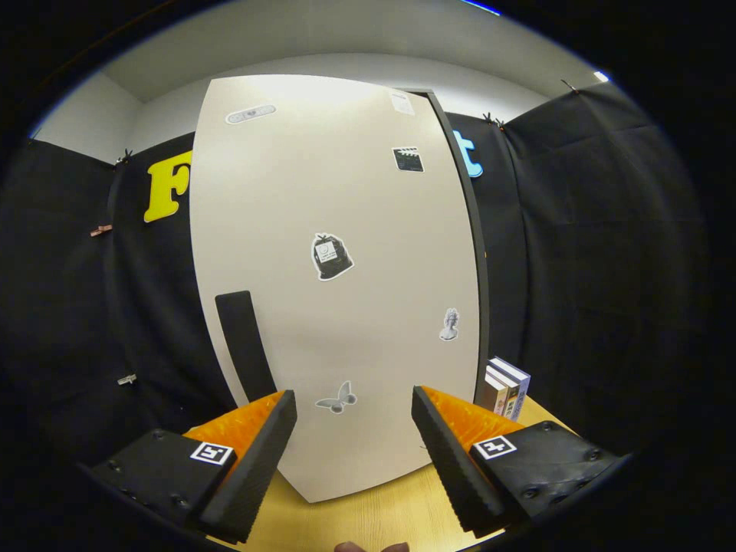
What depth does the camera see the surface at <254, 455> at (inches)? Approximately 2.6 in.
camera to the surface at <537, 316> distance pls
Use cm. Roughly 94.0 cm.
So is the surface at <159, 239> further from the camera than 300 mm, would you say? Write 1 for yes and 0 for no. 1
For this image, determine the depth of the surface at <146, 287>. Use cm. Maybe 62.5 cm.
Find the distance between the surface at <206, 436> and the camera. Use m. 0.070 m.
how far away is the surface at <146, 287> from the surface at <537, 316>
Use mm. Roughly 1584 mm in a straight line.
